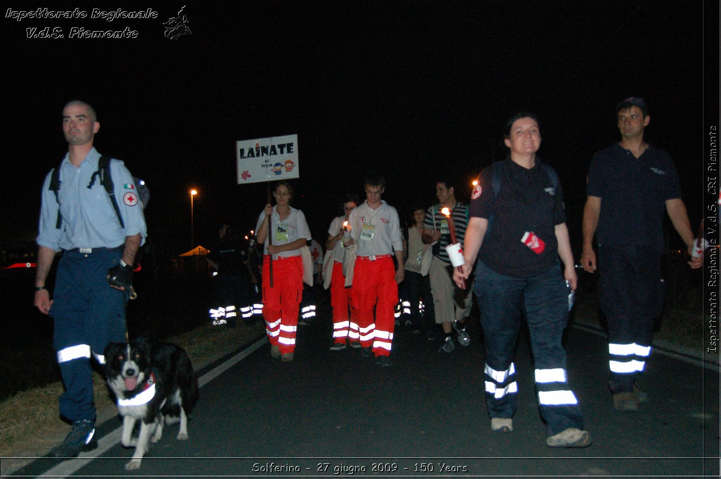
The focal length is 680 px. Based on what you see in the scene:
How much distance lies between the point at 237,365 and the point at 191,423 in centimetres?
289

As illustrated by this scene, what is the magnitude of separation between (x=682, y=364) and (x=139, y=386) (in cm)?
588

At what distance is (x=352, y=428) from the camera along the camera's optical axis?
517 centimetres

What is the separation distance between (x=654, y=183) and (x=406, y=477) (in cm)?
324

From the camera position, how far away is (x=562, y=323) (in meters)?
4.68

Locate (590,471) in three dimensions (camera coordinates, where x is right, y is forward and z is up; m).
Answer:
(1.37, 4.05, -1.38)

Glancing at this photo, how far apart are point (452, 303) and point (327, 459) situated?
16.4 ft

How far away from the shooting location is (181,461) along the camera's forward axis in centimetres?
446

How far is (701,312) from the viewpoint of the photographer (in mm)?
11812

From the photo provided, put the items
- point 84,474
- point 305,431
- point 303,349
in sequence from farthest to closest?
1. point 303,349
2. point 305,431
3. point 84,474

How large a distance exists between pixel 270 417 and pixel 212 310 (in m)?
8.19

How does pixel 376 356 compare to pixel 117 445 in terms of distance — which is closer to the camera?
pixel 117 445

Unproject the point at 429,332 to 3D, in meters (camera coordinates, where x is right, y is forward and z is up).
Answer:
(1.07, 10.49, -1.44)

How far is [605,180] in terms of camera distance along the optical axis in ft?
18.8

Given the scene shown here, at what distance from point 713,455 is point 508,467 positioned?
4.26ft

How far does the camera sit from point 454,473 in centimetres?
412

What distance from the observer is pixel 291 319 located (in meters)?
8.52

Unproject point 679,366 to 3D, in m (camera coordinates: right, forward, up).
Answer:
(3.48, 7.42, -1.38)

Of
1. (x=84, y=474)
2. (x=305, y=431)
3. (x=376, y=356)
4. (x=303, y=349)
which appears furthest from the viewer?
(x=303, y=349)

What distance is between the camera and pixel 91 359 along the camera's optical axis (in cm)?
817

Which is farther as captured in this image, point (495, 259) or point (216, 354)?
point (216, 354)

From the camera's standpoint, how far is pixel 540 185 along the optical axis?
15.7 feet

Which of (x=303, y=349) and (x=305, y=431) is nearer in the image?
(x=305, y=431)
